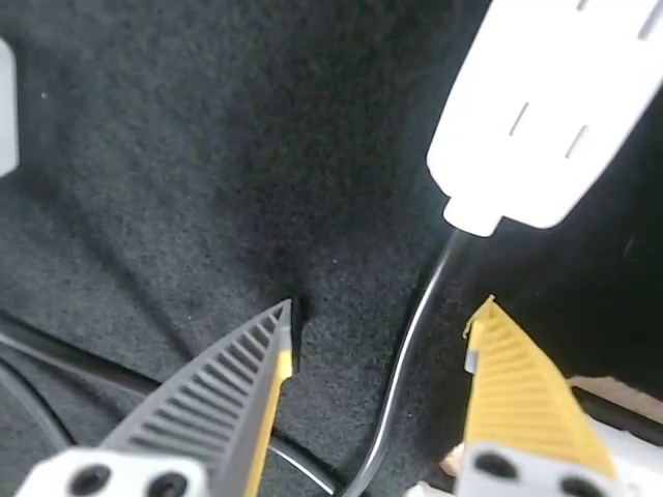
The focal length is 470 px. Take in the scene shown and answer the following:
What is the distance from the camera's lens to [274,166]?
111mm

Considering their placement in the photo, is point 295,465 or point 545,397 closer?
point 545,397

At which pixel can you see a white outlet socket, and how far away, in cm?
(548, 103), 8.3 cm

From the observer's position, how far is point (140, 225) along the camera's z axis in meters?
0.12

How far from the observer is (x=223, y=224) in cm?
11.8

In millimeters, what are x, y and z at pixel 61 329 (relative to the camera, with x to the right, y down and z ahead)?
(-72, 24, 132)

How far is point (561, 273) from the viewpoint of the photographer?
0.12m

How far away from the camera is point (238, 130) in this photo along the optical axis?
108 mm

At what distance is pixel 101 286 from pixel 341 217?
0.07 m

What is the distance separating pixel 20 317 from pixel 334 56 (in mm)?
109

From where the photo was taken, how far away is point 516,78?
8.2 cm

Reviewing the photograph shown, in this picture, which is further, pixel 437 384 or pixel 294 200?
pixel 437 384

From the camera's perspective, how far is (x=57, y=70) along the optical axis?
0.340 feet

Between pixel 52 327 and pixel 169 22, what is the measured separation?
3.48 inches

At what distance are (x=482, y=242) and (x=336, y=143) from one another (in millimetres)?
45

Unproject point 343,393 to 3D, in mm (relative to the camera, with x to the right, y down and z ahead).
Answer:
(7, 45, 140)

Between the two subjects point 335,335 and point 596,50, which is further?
point 335,335

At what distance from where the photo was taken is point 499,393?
0.09 meters
